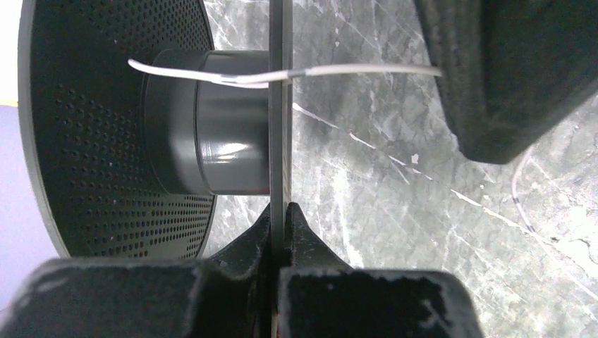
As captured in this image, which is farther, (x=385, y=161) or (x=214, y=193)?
(x=385, y=161)

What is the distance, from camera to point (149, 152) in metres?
0.139

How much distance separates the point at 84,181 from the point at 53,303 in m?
0.083

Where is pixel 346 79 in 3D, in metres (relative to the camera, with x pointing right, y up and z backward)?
(0.044, 0.083, -0.274)

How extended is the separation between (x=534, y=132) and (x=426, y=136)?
198 millimetres

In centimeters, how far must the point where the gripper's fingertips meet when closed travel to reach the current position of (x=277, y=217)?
5.7

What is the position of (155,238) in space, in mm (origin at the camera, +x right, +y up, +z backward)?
(-71, -33, -150)

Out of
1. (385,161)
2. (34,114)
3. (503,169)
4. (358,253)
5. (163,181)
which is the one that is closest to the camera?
(34,114)

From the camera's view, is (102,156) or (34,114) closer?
(34,114)

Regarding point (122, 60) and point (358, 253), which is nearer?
point (122, 60)

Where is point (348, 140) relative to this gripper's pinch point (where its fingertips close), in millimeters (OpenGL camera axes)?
(54, 46, -139)

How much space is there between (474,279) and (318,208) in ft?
0.511

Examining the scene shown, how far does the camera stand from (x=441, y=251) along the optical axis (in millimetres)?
266

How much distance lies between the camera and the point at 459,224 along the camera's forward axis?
0.825 ft

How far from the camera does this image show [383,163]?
0.275m

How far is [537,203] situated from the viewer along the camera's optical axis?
21.7 cm

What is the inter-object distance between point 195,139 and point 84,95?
47mm

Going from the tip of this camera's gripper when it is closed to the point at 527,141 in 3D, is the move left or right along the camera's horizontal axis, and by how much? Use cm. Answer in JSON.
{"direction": "right", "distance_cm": 5.3}

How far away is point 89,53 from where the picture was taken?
0.332ft

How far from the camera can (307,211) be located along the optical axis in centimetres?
33.8

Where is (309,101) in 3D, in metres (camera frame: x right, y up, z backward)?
(0.011, 0.069, -0.301)

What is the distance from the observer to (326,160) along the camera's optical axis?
1.007 feet

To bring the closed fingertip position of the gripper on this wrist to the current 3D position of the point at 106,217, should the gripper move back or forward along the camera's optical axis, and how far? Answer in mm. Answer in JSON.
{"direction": "back", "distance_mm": 37}

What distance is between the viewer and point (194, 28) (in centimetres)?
18.6

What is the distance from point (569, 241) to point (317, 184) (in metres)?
0.206

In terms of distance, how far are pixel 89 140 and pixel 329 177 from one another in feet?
0.764

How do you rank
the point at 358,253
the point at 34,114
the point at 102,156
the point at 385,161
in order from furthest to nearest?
the point at 358,253, the point at 385,161, the point at 102,156, the point at 34,114
